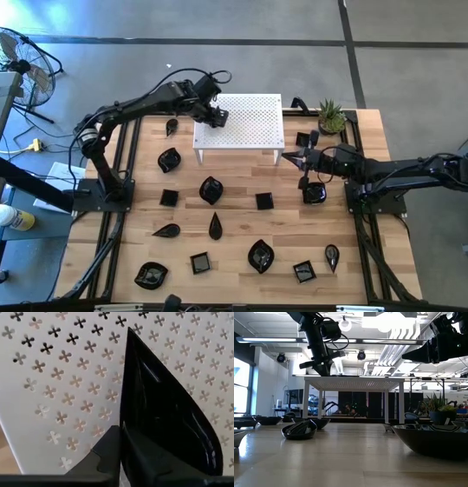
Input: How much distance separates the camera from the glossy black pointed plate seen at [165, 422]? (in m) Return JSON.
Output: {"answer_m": 0.110}
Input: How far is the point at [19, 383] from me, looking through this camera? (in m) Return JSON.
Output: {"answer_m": 0.096}
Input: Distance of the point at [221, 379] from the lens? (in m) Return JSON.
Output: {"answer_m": 0.119}
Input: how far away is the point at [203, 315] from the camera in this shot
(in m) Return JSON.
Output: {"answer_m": 0.119}
